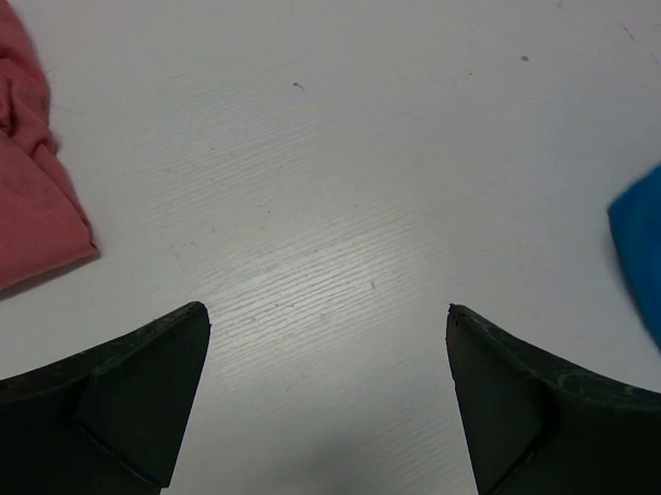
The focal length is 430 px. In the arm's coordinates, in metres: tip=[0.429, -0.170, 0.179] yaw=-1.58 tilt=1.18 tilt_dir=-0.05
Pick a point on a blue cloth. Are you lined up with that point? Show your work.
Blue cloth: pixel (652, 217)
Where the gripper would land if lowered vertically: (311, 354)
Error right in the picture: about 0.269 m
Error up in the picture: about 0.108 m
Picture right, in the arm's axes = (cos(yaw), sin(yaw)) = (cos(-1.58), sin(-1.58)) = (-0.009, -1.000)
Picture up, in the arm's axes = (-sin(yaw), cos(yaw)) = (1.000, -0.009)
Move = error right * picture right + error up * picture up = 0.269 * (-0.009, -1.000) + 0.108 * (1.000, -0.009) = (0.106, -0.270) m
Target = tip + move = (0.429, -0.170) + (0.106, -0.270) = (0.535, -0.440) m
Length of the move = sqrt(0.106^2 + (-0.270)^2) = 0.290 m
Lined up (within 0.02 m)? 0.290 >= 0.02, so no
